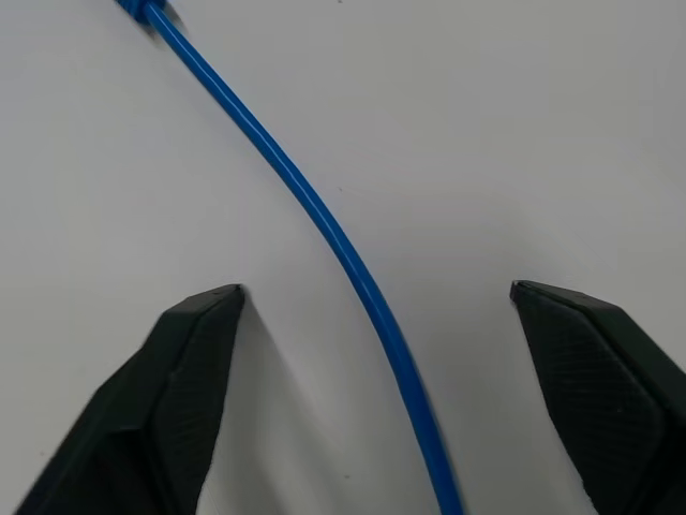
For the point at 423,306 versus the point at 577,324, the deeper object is the point at 423,306.
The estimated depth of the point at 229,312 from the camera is 8.7 centimeters.
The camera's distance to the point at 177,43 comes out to 12.0 centimeters.
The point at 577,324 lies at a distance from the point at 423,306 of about 3.6 centimeters.
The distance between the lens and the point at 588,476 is 7.0 centimeters.
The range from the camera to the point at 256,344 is 10.2 centimeters.
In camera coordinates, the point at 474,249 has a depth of 10.8 centimeters.
